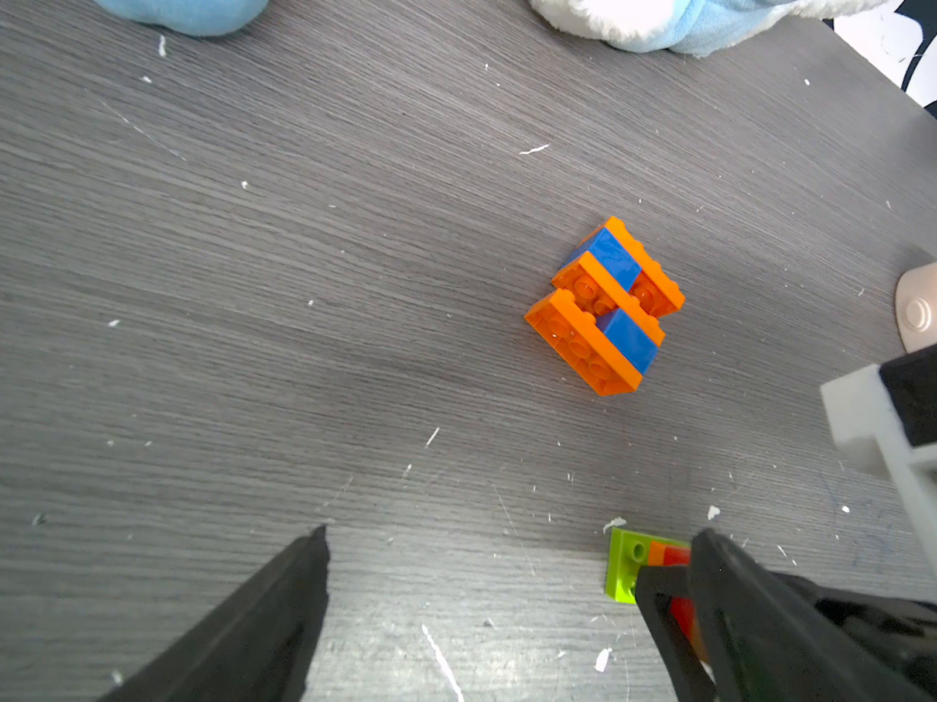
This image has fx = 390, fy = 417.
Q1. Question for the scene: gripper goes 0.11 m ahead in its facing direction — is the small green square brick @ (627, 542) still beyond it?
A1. No

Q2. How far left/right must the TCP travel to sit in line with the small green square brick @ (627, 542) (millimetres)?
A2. 69 mm to the right, more or less.

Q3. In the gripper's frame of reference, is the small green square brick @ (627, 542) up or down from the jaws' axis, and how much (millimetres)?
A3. It's 97 mm down in the gripper's frame.

